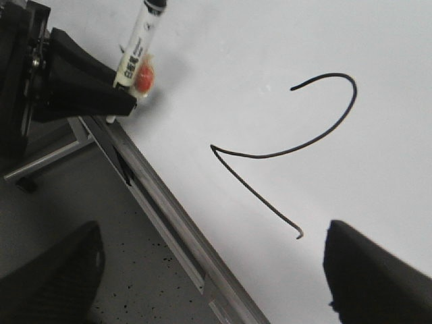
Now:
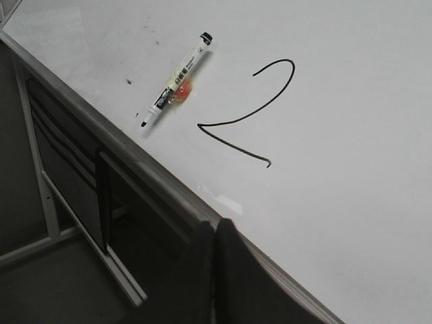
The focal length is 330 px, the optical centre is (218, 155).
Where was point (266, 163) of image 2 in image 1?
[297, 233]
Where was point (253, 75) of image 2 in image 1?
[291, 89]
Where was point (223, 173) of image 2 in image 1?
[241, 227]
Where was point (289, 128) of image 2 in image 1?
[336, 192]
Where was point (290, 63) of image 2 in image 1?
[350, 83]
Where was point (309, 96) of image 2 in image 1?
[373, 151]
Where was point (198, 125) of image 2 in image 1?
[212, 147]
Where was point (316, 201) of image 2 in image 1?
hidden
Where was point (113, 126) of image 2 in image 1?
hidden
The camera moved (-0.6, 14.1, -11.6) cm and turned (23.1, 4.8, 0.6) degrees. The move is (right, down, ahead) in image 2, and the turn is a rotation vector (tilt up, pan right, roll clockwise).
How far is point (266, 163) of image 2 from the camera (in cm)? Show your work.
Match in image 1: (297, 233)
Lens distortion: small
With the camera's turn undone = (297, 233) rotated by (-23.1, -4.8, -0.6) degrees = (283, 394)
Disparity in y = 394 − 163 = 231 px
Pixels from centre = 394 − 155 = 239 px
Depth = (focal length × move down − pixels from centre × move ahead) / disparity = (330 × 14.1 − 239 × (-11.6)) / 231 = (4653 − (-2772.4)) / 231 = 7425.4 / 231 = 32.1 cm
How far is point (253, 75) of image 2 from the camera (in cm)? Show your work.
Match in image 1: (291, 89)
Lens distortion: small
With the camera's turn undone = (291, 89) rotated by (-23.1, -4.8, -0.6) degrees = (262, 223)
Disparity in y = 223 − 75 = 148 px
Pixels from centre = 223 − 155 = 68 px
Depth = (focal length × move down − pixels from centre × move ahead) / disparity = (330 × 14.1 − 68 × (-11.6)) / 148 = (4653 − (-788.8)) / 148 = 5441.8 / 148 = 36.8 cm
